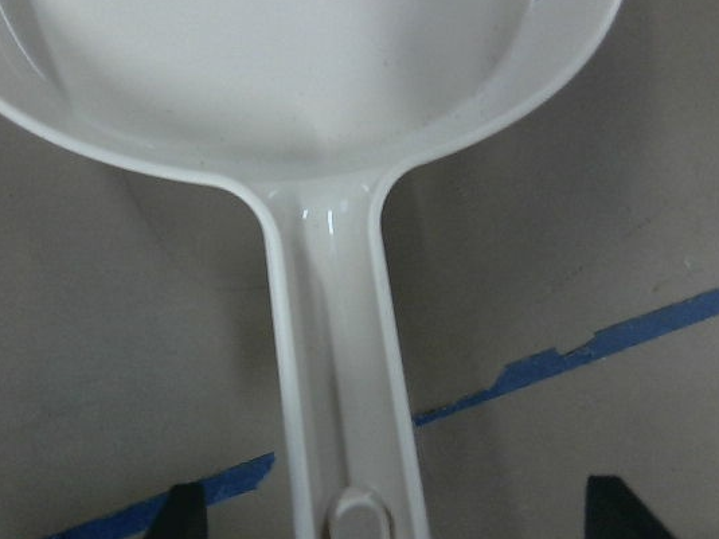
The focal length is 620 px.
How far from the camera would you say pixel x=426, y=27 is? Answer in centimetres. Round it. approximately 23 centimetres
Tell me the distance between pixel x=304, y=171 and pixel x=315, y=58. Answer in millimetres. approximately 42 millimetres
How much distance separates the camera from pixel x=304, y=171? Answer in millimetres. approximately 217 millimetres
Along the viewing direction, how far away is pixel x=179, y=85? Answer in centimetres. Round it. approximately 22 centimetres
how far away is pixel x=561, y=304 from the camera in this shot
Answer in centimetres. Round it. approximately 24 centimetres
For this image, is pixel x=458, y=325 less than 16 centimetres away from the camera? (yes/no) no
